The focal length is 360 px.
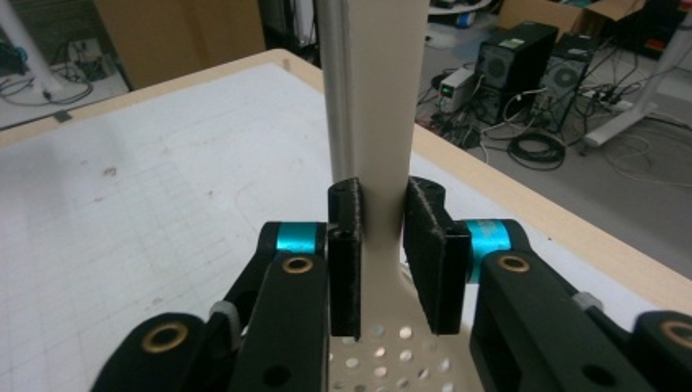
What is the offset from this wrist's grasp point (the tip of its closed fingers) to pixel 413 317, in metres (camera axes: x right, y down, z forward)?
(0.013, 0.033, 0.004)

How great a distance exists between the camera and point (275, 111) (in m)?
0.56

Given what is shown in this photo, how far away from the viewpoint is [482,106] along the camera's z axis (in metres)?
1.62

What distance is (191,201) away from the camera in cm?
41.8

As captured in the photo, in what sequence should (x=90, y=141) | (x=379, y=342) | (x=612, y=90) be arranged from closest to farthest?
(x=379, y=342), (x=90, y=141), (x=612, y=90)

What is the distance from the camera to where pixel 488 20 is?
102.53 inches

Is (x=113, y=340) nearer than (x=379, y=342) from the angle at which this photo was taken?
No

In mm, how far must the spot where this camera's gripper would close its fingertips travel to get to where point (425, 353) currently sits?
50

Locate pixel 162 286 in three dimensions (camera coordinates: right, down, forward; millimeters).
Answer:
(-173, 86, 334)

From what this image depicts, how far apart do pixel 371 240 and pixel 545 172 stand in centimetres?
151.3

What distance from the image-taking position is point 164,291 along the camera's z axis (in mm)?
330

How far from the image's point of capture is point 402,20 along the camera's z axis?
7.6cm

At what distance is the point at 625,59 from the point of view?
2025 mm

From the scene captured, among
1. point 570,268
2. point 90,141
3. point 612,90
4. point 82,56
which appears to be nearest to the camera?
point 570,268

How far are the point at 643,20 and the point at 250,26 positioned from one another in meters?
2.18

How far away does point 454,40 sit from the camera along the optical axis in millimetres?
2370

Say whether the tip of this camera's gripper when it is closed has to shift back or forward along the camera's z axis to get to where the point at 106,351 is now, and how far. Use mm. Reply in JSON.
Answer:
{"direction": "forward", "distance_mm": 177}

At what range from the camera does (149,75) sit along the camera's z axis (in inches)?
70.92

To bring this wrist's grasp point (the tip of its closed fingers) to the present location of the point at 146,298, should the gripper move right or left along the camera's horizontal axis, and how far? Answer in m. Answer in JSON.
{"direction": "left", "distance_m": 0.193}

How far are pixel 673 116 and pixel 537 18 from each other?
2.876 ft

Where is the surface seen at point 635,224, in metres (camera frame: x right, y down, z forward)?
(0.980, 0.099, 1.191)

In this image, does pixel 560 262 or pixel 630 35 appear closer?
pixel 560 262

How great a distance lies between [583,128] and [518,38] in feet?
1.67

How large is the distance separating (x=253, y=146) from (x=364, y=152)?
0.43m

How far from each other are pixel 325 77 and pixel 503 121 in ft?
5.46

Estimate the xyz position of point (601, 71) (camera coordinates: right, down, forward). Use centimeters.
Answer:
(139.6, -67.9, 192.2)

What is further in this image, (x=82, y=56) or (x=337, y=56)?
(x=82, y=56)
